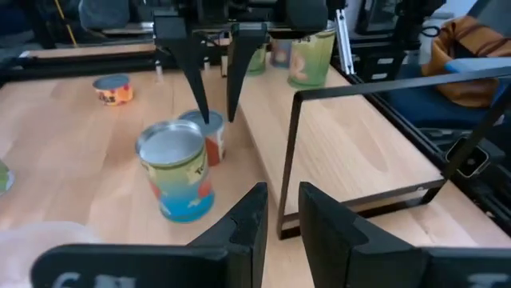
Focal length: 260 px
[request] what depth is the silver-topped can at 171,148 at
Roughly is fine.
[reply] Somewhere near 25 cm.
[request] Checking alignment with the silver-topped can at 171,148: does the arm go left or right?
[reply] Hmm, left.
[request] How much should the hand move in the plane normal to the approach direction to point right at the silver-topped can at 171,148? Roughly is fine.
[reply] It's 10 cm to the left and 3 cm down in the gripper's frame.
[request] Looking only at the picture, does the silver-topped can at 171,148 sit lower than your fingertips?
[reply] No.
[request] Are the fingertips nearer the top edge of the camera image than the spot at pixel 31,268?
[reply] Yes.
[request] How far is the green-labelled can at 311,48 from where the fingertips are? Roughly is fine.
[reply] About 34 cm straight-line.
